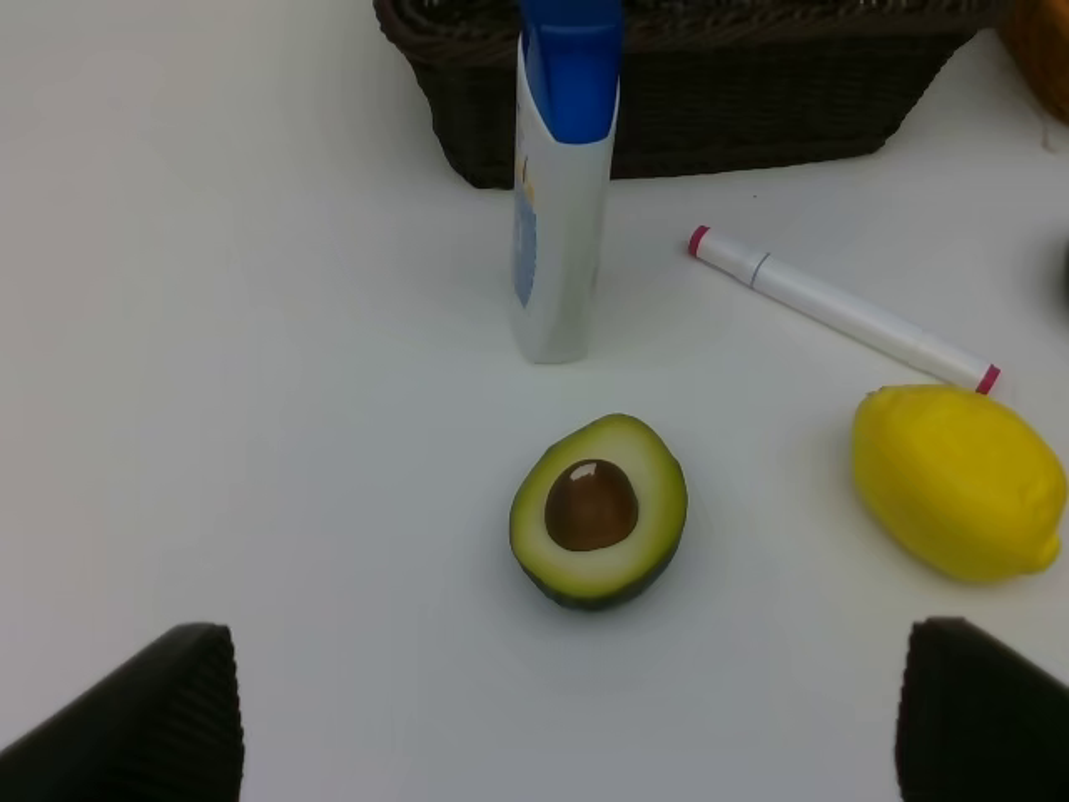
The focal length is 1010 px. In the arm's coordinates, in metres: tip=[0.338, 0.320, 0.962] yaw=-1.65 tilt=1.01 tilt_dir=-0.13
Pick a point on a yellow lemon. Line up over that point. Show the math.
Yellow lemon: pixel (957, 480)
Going straight down, the gripper lands: below the image
Error right in the image ≈ 0.166 m
Error up in the image ≈ 0.146 m
Image right, in the arm's axes = (cos(yaw), sin(yaw)) = (cos(-1.65), sin(-1.65)) = (-0.079, -0.997)
Image up, in the arm's axes = (-sin(yaw), cos(yaw)) = (0.997, -0.079)
Move = error right * image right + error up * image up = 0.166 * (-0.079, -0.997) + 0.146 * (0.997, -0.079) = (0.132, -0.177) m
New position = tip + move = (0.338, 0.320) + (0.132, -0.177) = (0.470, 0.143) m
Distance to move = sqrt(0.132^2 + (-0.177)^2) = 0.221 m
Already lined up (within 0.02 m)? 0.221 >= 0.02, so no
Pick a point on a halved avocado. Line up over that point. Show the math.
Halved avocado: pixel (598, 512)
Going straight down, the gripper lands: below the image
Error right in the image ≈ 0.035 m
Error up in the image ≈ 0.137 m
Image right, in the arm's axes = (cos(yaw), sin(yaw)) = (cos(-1.65), sin(-1.65)) = (-0.079, -0.997)
Image up, in the arm's axes = (-sin(yaw), cos(yaw)) = (0.997, -0.079)
Move = error right * image right + error up * image up = 0.035 * (-0.079, -0.997) + 0.137 * (0.997, -0.079) = (0.134, -0.046) m
New position = tip + move = (0.338, 0.320) + (0.134, -0.046) = (0.472, 0.274) m
Distance to move = sqrt(0.134^2 + (-0.046)^2) = 0.142 m
Already lined up (within 0.02 m)? 0.142 >= 0.02, so no
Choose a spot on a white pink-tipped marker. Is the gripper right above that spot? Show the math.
White pink-tipped marker: pixel (839, 308)
Going straight down, the gripper lands: below the image
Error right in the image ≈ 0.160 m
Error up in the image ≈ 0.271 m
Image right, in the arm's axes = (cos(yaw), sin(yaw)) = (cos(-1.65), sin(-1.65)) = (-0.079, -0.997)
Image up, in the arm's axes = (-sin(yaw), cos(yaw)) = (0.997, -0.079)
Move = error right * image right + error up * image up = 0.160 * (-0.079, -0.997) + 0.271 * (0.997, -0.079) = (0.258, -0.181) m
New position = tip + move = (0.338, 0.320) + (0.258, -0.181) = (0.596, 0.139) m
Distance to move = sqrt(0.258^2 + (-0.181)^2) = 0.315 m
Lined up (within 0.02 m)? 0.315 >= 0.02, so no
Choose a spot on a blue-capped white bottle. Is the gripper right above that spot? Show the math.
Blue-capped white bottle: pixel (562, 174)
Going straight down, the gripper lands: below the image
Error right in the image ≈ 0.015 m
Error up in the image ≈ 0.237 m
Image right, in the arm's axes = (cos(yaw), sin(yaw)) = (cos(-1.65), sin(-1.65)) = (-0.079, -0.997)
Image up, in the arm's axes = (-sin(yaw), cos(yaw)) = (0.997, -0.079)
Move = error right * image right + error up * image up = 0.015 * (-0.079, -0.997) + 0.237 * (0.997, -0.079) = (0.235, -0.034) m
New position = tip + move = (0.338, 0.320) + (0.235, -0.034) = (0.573, 0.286) m
Distance to move = sqrt(0.235^2 + (-0.034)^2) = 0.237 m
Lined up (within 0.02 m)? 0.237 >= 0.02, so no
